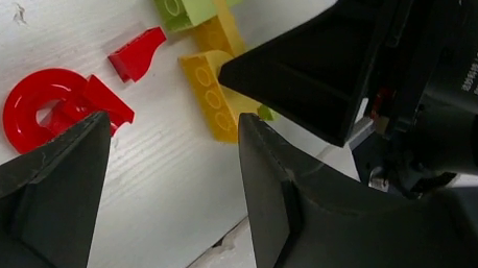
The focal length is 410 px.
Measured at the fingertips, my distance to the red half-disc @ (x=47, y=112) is 10 cm.
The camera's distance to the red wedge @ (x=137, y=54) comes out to 23 cm.
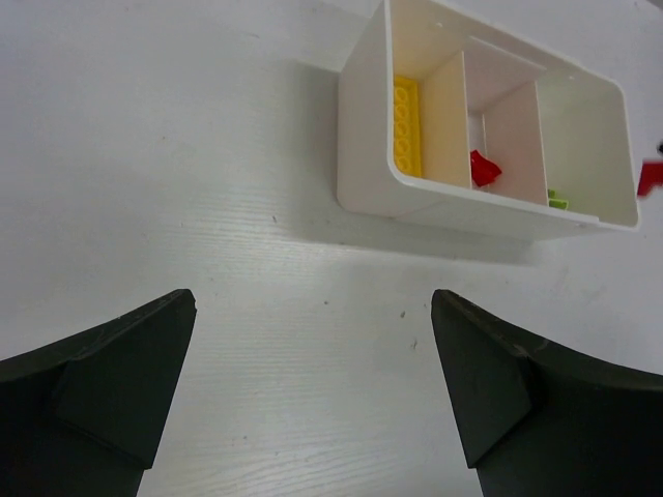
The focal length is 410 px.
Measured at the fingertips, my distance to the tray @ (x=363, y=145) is 15 cm.
